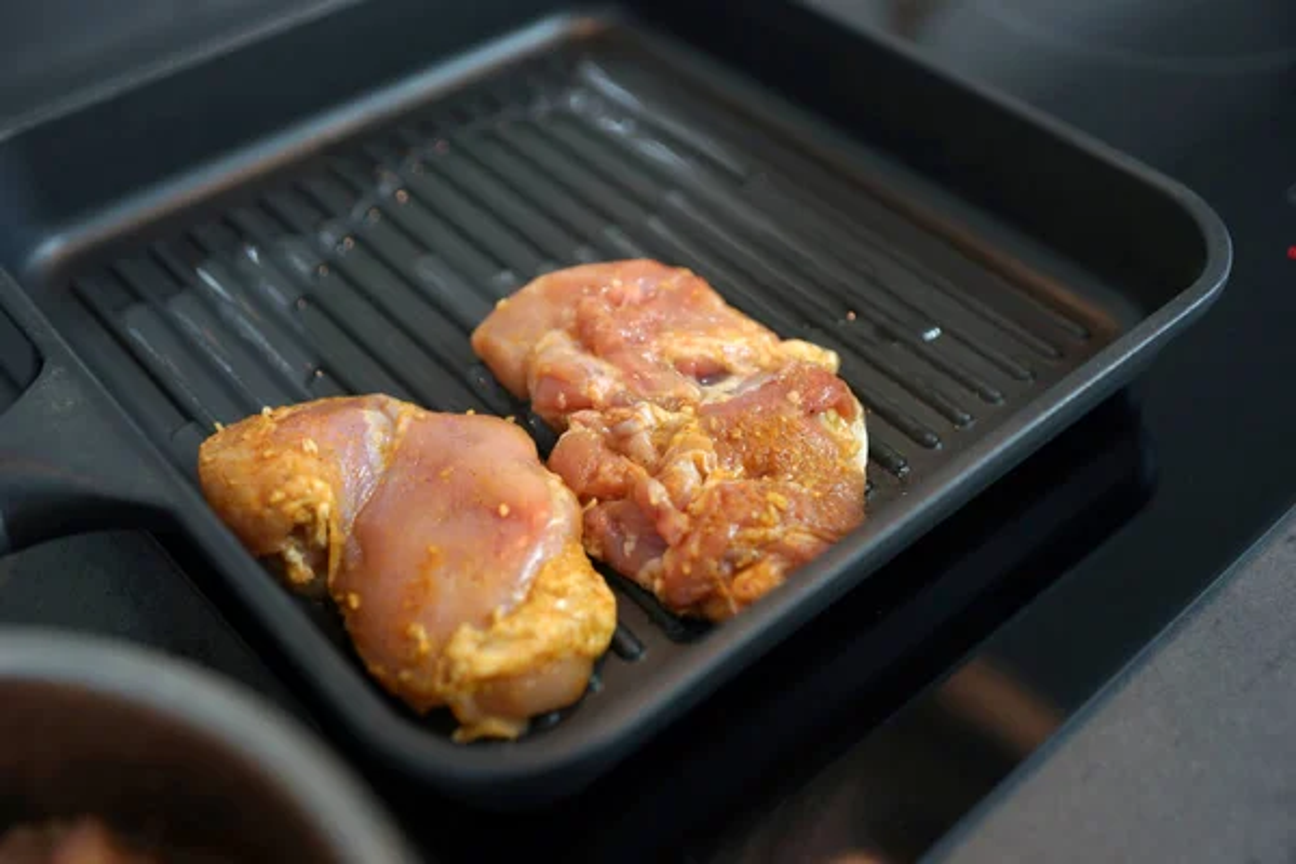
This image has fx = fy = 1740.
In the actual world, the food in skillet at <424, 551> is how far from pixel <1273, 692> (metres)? 0.220
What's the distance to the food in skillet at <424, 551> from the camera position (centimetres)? 44.5
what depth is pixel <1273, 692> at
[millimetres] 445
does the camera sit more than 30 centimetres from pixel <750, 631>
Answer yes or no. Yes.
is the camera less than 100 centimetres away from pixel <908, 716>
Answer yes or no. Yes.
